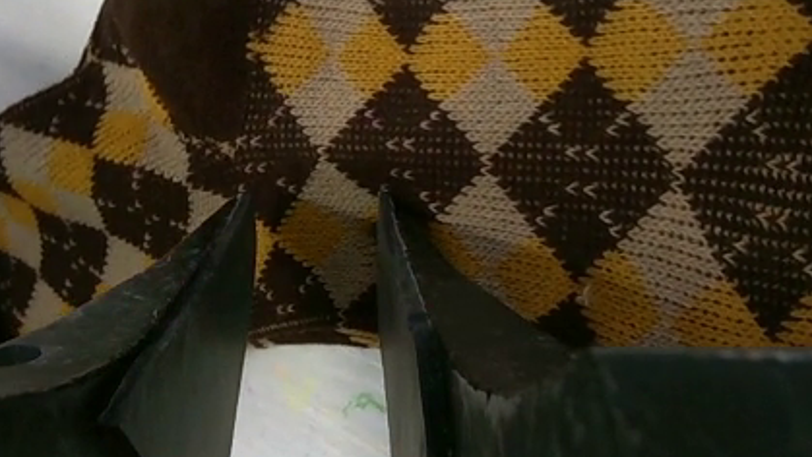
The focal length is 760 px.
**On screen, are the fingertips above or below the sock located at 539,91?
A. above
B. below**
B

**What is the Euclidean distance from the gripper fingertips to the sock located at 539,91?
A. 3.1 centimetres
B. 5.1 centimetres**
B

